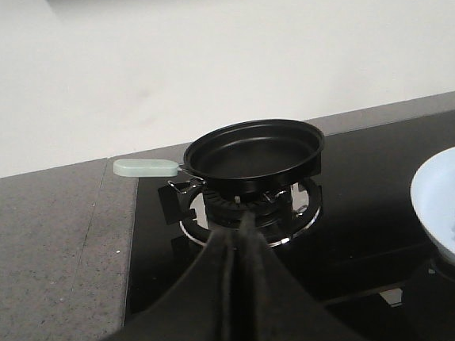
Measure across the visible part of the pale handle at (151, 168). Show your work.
True span ≈ 6.3 cm
Edges: (113, 168), (178, 168)
Apparent span = 178 - 113 = 65 px
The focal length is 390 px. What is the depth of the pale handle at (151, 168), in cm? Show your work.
Depth = focal length · true span / apparent span = 390 · 6.3 / 65 = 37.8 cm
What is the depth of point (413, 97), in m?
0.787
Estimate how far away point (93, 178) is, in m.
0.641
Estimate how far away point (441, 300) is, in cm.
33.3
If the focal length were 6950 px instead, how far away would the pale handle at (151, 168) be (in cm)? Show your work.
Depth = focal length · true span / apparent span = 6950 · 6.3 / 65 = 673.6 cm
